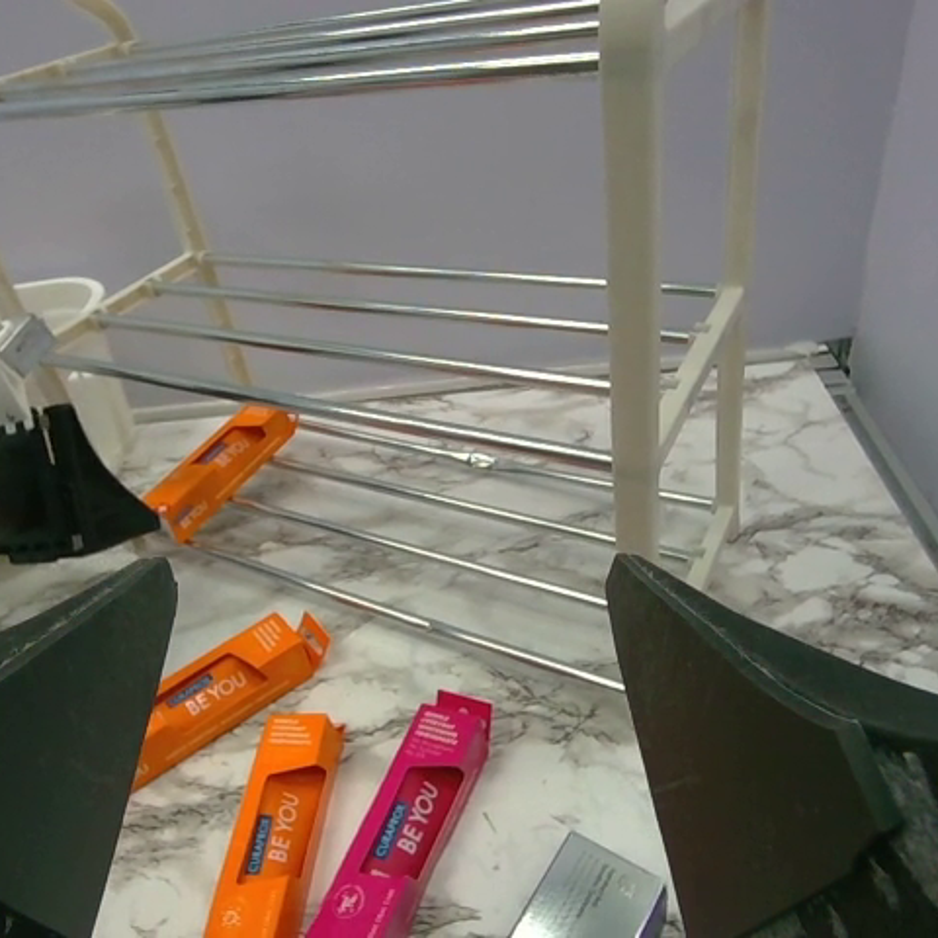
Measured left/right from the fingertips, the pink carton at column 376, row 894 sits 0.014 m left.
The silver carton at column 593, row 894 has a depth from the camera of 0.337 m.
Relative to the jaws, the side-to-side position of the silver carton at column 593, row 894 is 0.084 m right.
